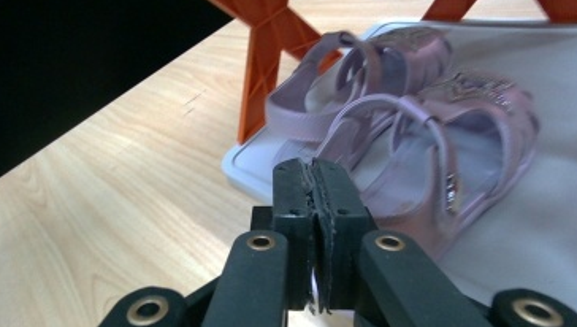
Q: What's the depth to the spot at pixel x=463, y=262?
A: 6.5 in.
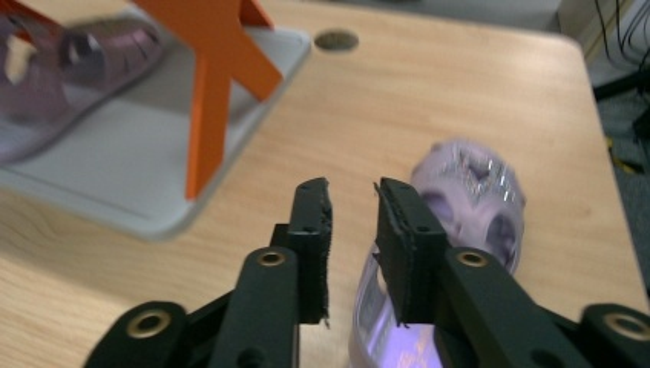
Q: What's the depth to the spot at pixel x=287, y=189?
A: 9.4 in.
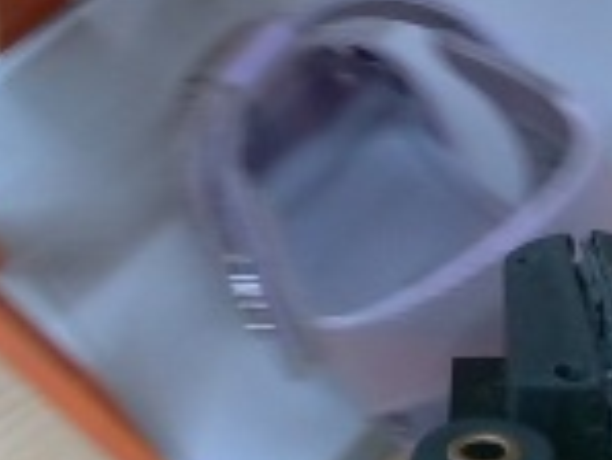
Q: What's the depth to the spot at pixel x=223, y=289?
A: 9.6 in.
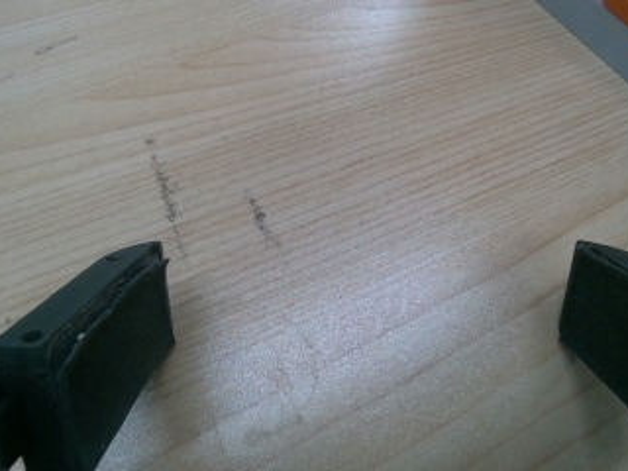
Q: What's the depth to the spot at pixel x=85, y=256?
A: 4.3 in.
